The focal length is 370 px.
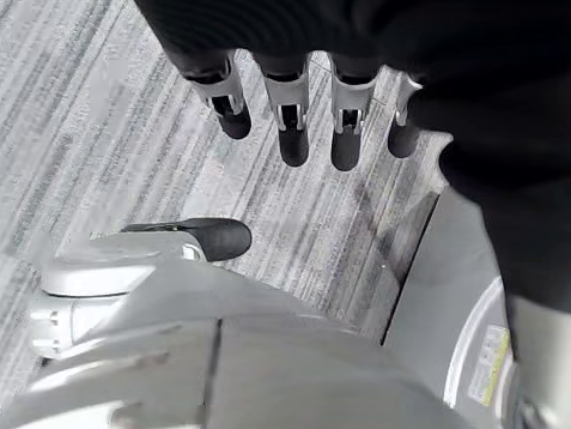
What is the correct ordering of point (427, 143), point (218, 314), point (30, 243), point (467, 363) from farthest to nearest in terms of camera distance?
point (427, 143)
point (30, 243)
point (467, 363)
point (218, 314)

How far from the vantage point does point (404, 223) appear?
1.935 feet

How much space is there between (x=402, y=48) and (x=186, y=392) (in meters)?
0.083

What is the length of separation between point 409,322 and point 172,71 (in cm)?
47.3

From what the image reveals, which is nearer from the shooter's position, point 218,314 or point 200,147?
point 218,314

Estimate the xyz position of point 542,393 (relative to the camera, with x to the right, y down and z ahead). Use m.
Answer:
(0.053, 0.037, 0.071)

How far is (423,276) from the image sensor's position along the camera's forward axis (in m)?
0.534

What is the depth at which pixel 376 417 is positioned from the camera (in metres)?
0.072

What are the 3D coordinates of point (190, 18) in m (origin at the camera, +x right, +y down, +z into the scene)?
(-0.020, -0.043, 0.085)

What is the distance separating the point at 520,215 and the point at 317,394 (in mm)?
54

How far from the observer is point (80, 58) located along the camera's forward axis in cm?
49.5

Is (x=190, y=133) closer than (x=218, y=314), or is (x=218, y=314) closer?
(x=218, y=314)

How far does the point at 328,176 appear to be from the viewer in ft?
1.855

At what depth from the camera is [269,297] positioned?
0.533ft

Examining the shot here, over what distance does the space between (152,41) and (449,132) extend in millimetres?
538

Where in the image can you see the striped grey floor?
[46,146]

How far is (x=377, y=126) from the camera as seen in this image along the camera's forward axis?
1.913ft

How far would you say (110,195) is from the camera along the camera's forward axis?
501 millimetres
